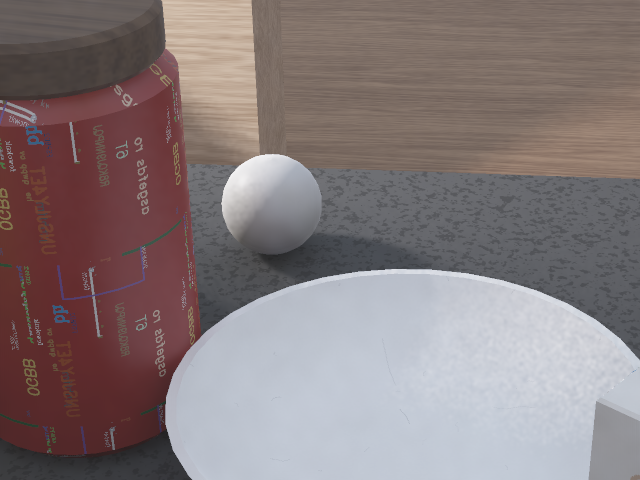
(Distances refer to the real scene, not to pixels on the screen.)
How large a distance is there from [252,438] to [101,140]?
10.1 cm

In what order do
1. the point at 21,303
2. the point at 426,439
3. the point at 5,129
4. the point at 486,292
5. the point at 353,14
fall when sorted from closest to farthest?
the point at 5,129 < the point at 21,303 < the point at 426,439 < the point at 486,292 < the point at 353,14

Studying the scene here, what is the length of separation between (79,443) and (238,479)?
5.1cm

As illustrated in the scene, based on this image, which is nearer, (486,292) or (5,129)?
(5,129)

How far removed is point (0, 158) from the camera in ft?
1.055

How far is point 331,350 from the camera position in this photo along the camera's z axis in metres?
0.402

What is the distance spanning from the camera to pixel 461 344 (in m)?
0.402

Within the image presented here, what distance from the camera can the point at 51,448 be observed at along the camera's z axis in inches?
14.41

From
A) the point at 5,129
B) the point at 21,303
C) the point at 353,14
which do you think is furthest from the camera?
the point at 353,14

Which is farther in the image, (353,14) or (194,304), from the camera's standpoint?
(353,14)

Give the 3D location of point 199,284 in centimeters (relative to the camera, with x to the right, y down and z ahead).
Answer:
(-4.4, 1.6, 46.1)

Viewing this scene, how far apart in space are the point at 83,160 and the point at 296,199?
0.474ft

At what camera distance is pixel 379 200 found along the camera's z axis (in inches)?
20.33

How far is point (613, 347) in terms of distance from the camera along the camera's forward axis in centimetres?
37.1

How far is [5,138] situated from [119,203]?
0.035 metres

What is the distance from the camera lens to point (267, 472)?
1.173ft

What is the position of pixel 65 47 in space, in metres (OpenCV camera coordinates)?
(-0.063, -0.048, 0.312)

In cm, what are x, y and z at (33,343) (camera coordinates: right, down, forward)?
(-7.9, 2.9, 34.8)

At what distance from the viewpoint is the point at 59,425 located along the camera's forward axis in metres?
0.361

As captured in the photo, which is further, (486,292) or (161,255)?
(486,292)

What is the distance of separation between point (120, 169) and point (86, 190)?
1.0 centimetres

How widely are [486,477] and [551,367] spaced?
0.047 meters

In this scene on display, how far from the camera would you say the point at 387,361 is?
15.83 inches
